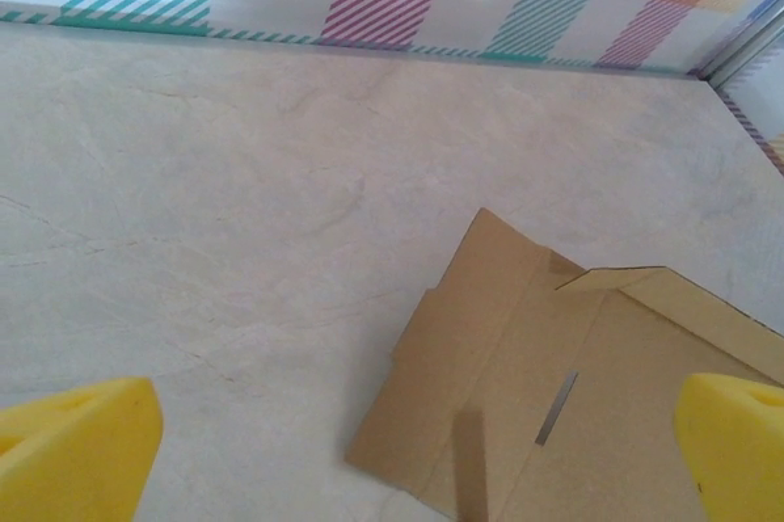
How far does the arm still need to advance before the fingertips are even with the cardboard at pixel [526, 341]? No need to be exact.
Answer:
0.13 meters in the pointing direction.
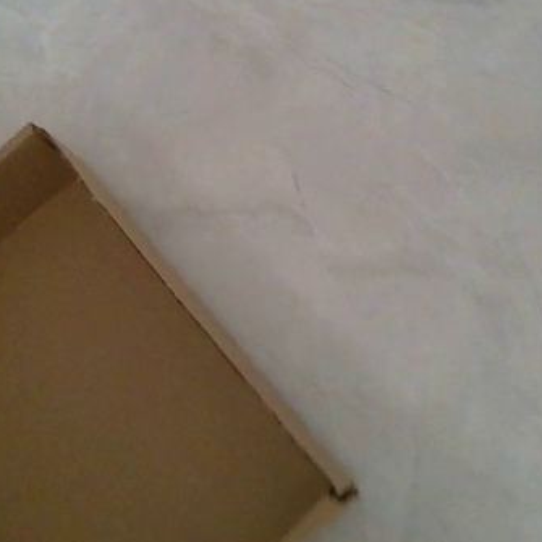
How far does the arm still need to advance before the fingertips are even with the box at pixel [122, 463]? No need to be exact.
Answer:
0.13 meters in the pointing direction.
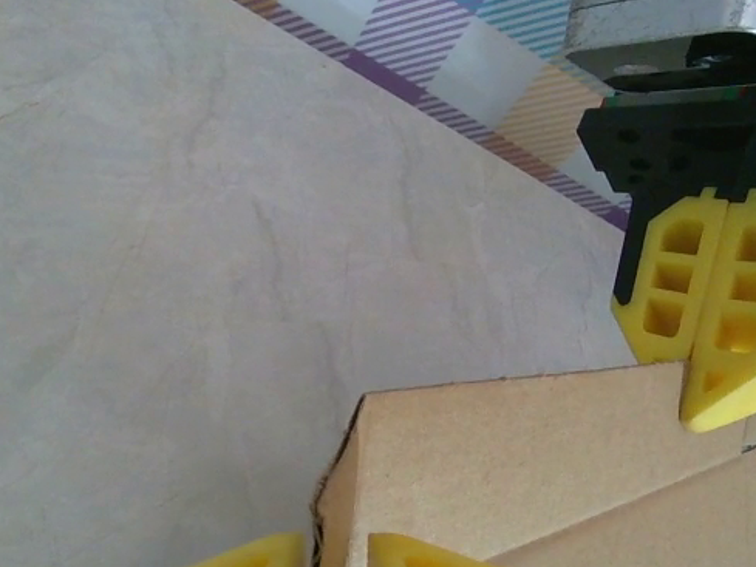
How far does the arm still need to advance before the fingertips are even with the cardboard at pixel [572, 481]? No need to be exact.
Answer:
0.04 meters in the pointing direction.
